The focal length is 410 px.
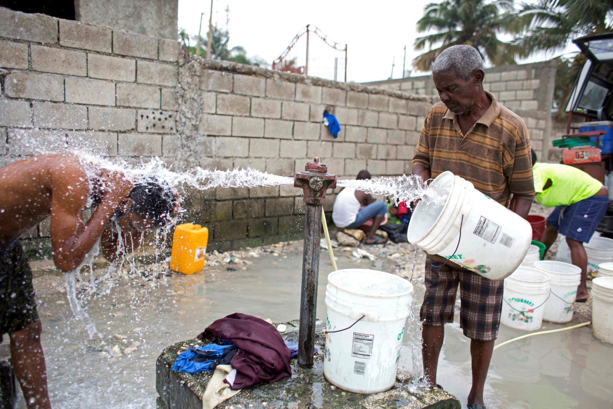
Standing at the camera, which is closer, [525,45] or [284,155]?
[284,155]

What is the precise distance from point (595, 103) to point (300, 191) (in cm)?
436

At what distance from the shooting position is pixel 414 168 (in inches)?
94.9

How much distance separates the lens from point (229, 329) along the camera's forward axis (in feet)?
6.61

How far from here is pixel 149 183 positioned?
2260 millimetres

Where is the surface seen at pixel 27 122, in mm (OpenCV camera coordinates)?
(-2570, -754, 3732)

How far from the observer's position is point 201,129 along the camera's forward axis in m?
4.80

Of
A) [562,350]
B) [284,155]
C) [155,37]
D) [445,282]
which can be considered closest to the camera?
[445,282]

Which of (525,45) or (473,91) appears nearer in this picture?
(473,91)

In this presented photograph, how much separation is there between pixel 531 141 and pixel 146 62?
30.1ft

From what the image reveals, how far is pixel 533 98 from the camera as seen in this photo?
33.2ft

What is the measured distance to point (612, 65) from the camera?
551cm

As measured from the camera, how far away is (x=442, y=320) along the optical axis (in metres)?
2.22

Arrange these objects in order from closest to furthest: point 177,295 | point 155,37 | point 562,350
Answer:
point 562,350
point 177,295
point 155,37

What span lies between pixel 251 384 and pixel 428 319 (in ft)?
3.35

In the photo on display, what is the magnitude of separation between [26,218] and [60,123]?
2.30 meters

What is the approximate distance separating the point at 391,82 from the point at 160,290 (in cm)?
1182

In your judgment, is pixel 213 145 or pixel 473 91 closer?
pixel 473 91

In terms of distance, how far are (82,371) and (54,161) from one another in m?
1.35

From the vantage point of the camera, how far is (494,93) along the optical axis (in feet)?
36.0

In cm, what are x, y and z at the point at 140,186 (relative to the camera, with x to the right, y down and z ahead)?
(-90, -10, 220)

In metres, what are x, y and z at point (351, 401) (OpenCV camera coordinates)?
(0.19, 0.83, 1.71)

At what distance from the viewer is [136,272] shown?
13.9 ft
